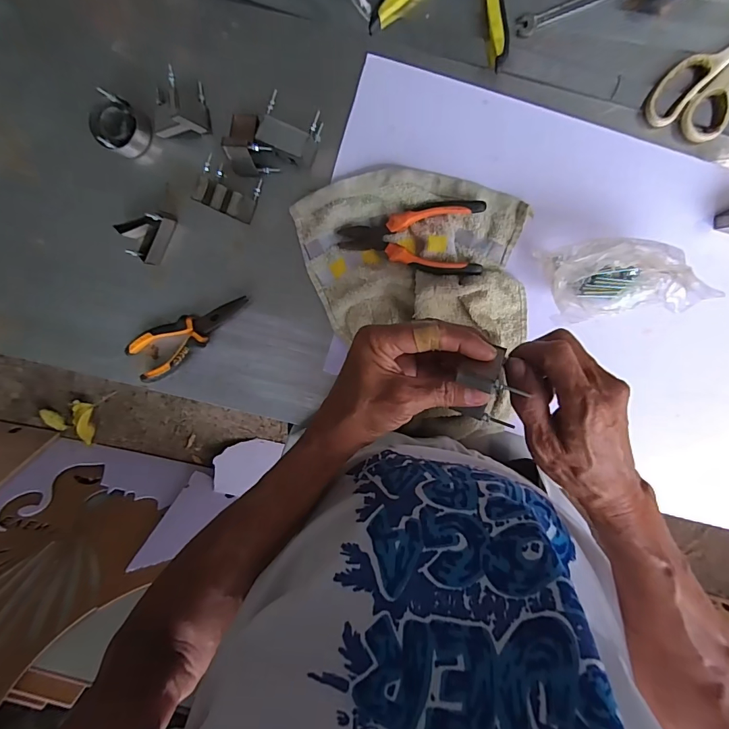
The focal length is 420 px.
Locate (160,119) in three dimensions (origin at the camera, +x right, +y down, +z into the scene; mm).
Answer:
(-221, -265, 456)

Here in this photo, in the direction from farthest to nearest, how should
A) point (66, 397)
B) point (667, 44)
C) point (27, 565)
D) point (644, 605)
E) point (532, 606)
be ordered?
1. point (66, 397)
2. point (27, 565)
3. point (667, 44)
4. point (644, 605)
5. point (532, 606)

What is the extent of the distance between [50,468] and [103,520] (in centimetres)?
29.3

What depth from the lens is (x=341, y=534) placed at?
29.8cm

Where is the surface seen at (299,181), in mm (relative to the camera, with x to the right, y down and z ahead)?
(-72, -203, 465)

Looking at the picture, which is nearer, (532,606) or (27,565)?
(532,606)

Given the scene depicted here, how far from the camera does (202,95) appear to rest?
45.9 centimetres

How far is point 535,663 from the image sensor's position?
22.1cm

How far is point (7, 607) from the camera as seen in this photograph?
917 millimetres

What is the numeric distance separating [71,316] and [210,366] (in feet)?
0.59

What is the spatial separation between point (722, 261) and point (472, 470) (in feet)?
1.17

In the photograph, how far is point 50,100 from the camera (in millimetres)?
490

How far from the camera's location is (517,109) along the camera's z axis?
43.6cm

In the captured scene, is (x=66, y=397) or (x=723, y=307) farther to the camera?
(x=66, y=397)

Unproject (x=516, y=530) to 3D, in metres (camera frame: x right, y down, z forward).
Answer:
(0.103, 0.113, 0.285)

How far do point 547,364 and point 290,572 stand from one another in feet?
0.76

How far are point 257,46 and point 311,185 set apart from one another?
6.41 inches

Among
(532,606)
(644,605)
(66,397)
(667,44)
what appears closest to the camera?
(532,606)

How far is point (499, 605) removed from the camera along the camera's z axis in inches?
9.99

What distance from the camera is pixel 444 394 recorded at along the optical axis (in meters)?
0.30

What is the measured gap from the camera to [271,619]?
10.68 inches

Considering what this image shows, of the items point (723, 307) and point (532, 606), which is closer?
point (532, 606)

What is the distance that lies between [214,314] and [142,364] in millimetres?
125
